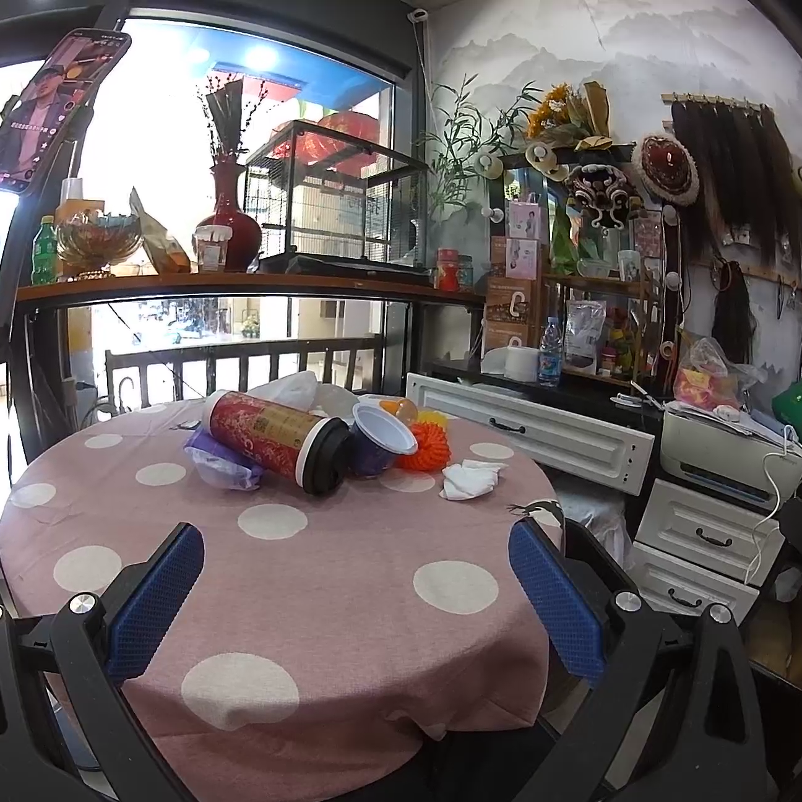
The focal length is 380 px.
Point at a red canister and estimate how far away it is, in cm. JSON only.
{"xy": [275, 436], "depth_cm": 40.2}
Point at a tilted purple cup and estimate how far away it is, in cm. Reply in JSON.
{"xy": [377, 443], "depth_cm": 42.8}
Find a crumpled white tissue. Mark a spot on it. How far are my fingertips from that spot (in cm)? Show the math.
Where the fingertips would meet: pixel (356, 514), depth ≈ 13.1 cm
Crumpled white tissue: pixel (470, 480), depth ≈ 42.8 cm
Ahead = object depth - fingertip depth = 42.8 - 13.1 = 29.7 cm
Right of the fingertips ≈ 13.3 cm
Down from the fingertips ≈ 4.2 cm
Distance = sqrt(ahead^2 + right^2 + down^2) = sqrt(29.7^2 + 13.3^2 + 4.2^2) = 32.8 cm
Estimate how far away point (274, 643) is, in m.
0.217
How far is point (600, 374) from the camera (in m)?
0.973
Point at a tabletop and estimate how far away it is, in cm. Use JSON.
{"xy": [293, 588], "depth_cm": 27.4}
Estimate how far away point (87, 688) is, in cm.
4.0
